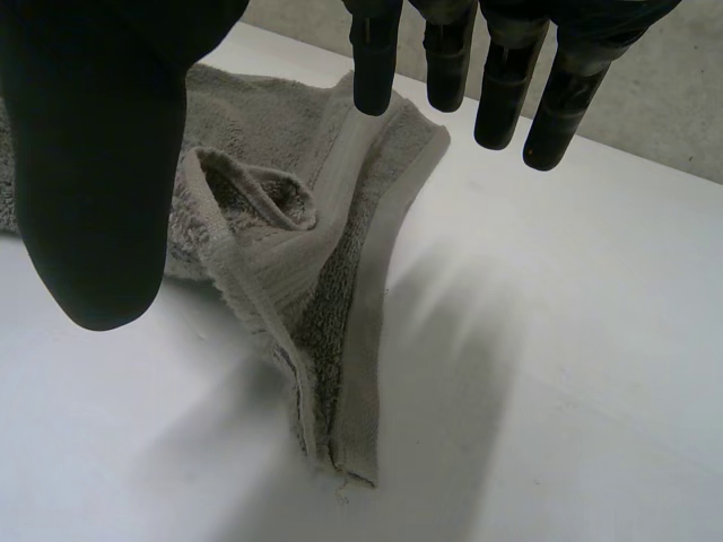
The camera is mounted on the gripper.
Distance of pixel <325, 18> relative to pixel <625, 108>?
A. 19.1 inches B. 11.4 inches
A

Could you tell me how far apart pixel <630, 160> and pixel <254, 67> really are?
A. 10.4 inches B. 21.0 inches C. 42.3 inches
B

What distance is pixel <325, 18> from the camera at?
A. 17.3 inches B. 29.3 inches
B

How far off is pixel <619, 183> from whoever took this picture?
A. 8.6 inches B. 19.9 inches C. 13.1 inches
B

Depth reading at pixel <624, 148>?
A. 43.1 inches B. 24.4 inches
B

